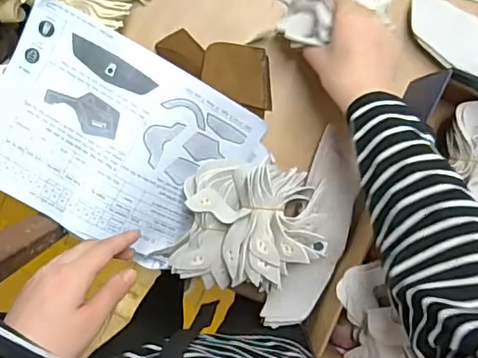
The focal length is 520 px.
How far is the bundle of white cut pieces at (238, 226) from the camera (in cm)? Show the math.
Edge pixels: (172, 248), (327, 247)
Real span ≈ 17.2 cm
Span in the image = √((327 − 172)² + (248 − 247)²) = 155 px
Distance = focal length × real span / span in the image = 520 × 17.2 / 155 = 57.7 cm
